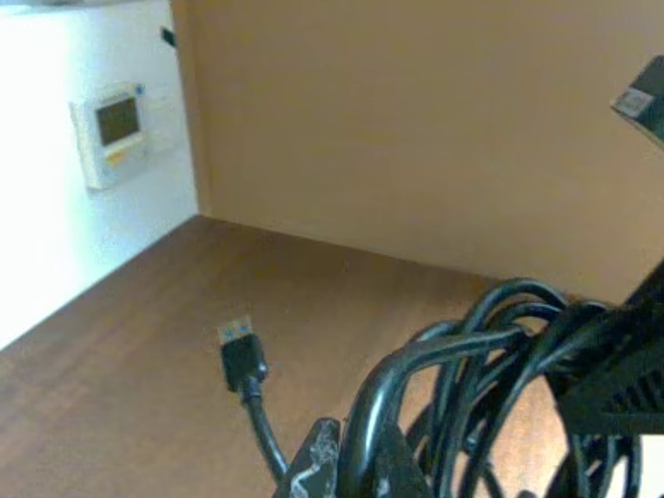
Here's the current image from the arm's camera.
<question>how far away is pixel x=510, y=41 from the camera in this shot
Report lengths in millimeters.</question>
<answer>705</answer>
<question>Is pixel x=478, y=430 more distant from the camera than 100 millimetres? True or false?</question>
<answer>True.</answer>
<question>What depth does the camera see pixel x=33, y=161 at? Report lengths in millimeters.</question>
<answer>696</answer>
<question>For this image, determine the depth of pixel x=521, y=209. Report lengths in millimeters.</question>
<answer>801</answer>
